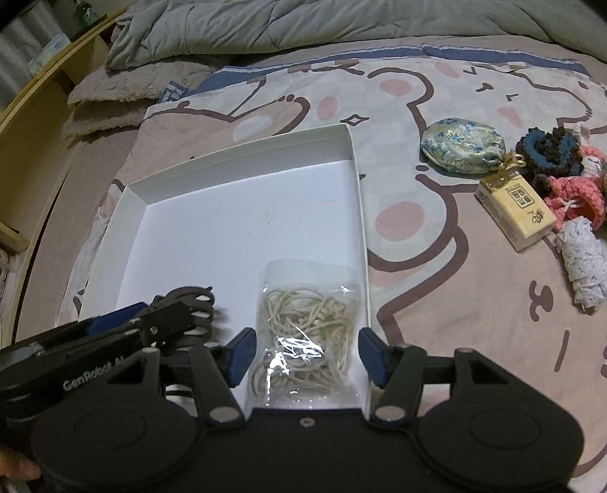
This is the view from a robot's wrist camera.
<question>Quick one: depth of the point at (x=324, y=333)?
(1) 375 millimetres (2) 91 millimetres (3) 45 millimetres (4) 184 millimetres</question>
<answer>(4) 184 millimetres</answer>
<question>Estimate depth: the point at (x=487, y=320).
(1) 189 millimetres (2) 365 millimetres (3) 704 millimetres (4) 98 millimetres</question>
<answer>(1) 189 millimetres</answer>
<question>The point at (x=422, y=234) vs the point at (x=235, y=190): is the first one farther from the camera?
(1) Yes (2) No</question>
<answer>(2) No</answer>
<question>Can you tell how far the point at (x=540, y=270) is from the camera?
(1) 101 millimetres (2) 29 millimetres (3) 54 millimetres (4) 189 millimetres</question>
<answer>(4) 189 millimetres</answer>
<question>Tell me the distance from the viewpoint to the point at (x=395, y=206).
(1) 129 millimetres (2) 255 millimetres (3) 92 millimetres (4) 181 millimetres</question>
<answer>(2) 255 millimetres</answer>
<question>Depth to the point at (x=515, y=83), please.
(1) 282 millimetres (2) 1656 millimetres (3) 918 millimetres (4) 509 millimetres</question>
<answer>(1) 282 millimetres</answer>
